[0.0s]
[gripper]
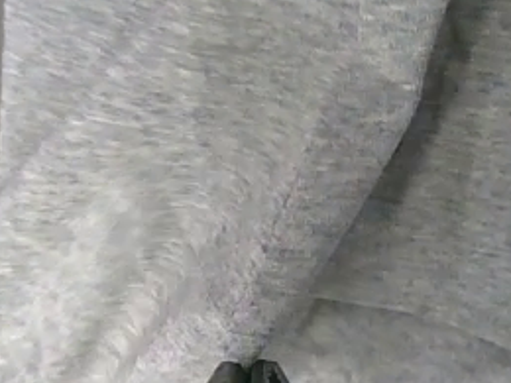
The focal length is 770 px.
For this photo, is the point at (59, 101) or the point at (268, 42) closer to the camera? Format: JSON {"estimate": "point at (268, 42)"}
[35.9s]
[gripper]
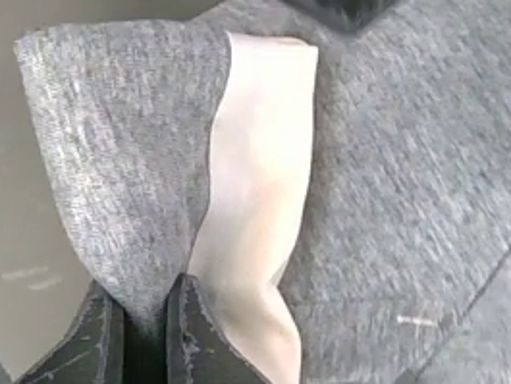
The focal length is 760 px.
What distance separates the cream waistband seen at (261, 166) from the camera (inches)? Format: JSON {"estimate_in": 5.7}
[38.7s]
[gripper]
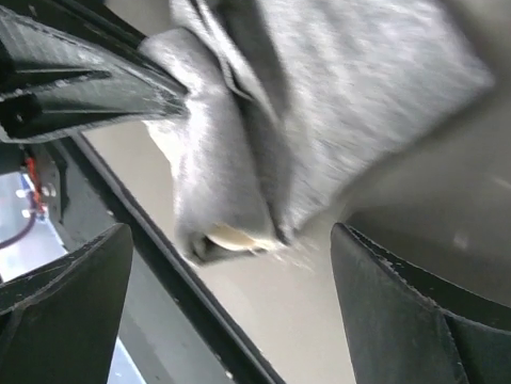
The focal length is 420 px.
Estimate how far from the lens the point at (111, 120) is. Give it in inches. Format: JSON {"estimate_in": 6.8}
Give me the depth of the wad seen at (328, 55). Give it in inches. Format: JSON {"estimate_in": 4.6}
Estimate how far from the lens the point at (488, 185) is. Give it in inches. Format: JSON {"estimate_in": 4.3}
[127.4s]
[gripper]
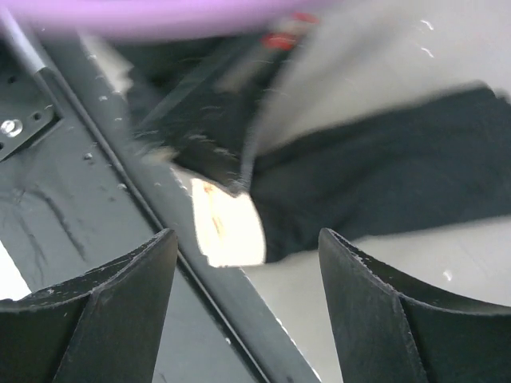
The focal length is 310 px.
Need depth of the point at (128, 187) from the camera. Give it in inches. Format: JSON {"estimate_in": 10.2}
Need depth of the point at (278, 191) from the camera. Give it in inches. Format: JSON {"estimate_in": 9.4}
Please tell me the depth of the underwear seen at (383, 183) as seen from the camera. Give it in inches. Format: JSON {"estimate_in": 9.2}
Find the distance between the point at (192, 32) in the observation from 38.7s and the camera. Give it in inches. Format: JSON {"estimate_in": 6.2}
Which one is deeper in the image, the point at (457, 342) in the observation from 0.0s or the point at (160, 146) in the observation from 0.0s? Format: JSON {"estimate": "point at (160, 146) in the observation from 0.0s"}
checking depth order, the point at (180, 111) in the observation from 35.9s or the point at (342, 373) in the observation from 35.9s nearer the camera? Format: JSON {"estimate": "point at (180, 111) in the observation from 35.9s"}
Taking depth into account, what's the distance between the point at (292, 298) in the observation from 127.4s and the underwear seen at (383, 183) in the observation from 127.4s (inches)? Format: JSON {"estimate_in": 4.4}
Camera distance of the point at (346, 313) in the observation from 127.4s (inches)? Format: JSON {"estimate_in": 4.2}
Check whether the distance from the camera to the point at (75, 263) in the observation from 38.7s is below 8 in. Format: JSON {"estimate": true}
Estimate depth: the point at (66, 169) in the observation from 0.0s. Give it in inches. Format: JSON {"estimate_in": 7.8}
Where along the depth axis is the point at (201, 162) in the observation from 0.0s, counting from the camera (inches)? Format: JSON {"estimate_in": 7.1}
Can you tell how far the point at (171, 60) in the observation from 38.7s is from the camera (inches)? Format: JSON {"estimate_in": 6.2}
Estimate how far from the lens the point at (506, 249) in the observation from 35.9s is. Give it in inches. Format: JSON {"estimate_in": 6.1}
